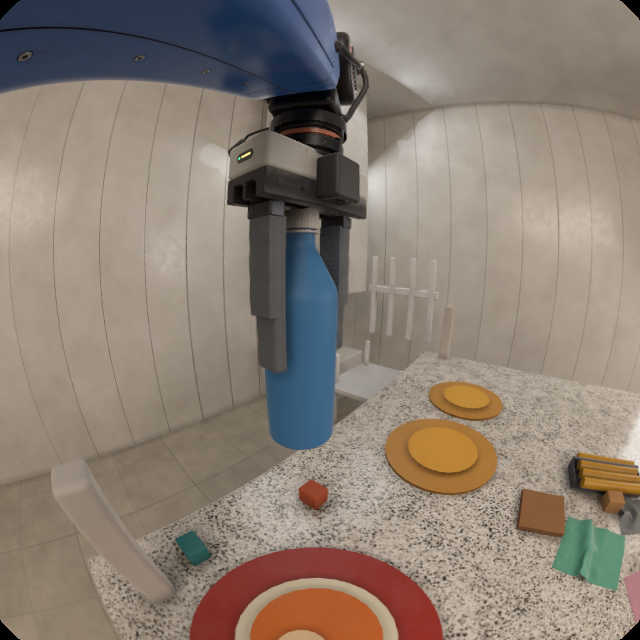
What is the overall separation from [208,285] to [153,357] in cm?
63.9

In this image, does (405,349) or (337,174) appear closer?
(337,174)

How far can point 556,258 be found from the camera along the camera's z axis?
53.58 inches

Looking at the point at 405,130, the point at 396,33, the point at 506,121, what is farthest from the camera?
the point at 405,130

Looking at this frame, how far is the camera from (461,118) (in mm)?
1556

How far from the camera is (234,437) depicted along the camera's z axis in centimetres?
168.4

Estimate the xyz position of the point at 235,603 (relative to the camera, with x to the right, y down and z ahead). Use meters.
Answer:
(-0.126, 0.422, 0.214)

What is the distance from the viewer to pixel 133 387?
1.398m

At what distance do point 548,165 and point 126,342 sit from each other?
3226mm

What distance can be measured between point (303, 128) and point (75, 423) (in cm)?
193.4

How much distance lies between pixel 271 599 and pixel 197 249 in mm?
1849

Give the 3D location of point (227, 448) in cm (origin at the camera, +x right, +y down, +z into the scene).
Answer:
(-62.0, 86.2, 155.6)

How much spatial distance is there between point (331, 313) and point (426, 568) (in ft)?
1.526

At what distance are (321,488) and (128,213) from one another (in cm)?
169.8

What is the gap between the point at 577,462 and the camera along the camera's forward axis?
38.6 centimetres

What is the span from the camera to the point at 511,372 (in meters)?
1.069

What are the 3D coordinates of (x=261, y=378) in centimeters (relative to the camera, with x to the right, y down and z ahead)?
(-52.6, 52.6, 229.8)

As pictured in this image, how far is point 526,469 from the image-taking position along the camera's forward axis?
46.1cm

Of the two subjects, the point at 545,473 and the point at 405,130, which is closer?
the point at 545,473

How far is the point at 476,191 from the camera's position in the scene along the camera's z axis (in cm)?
166.7

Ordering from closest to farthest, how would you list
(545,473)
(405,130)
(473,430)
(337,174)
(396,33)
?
(337,174), (545,473), (473,430), (396,33), (405,130)

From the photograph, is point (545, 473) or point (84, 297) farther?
point (84, 297)

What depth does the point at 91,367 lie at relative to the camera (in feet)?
3.809
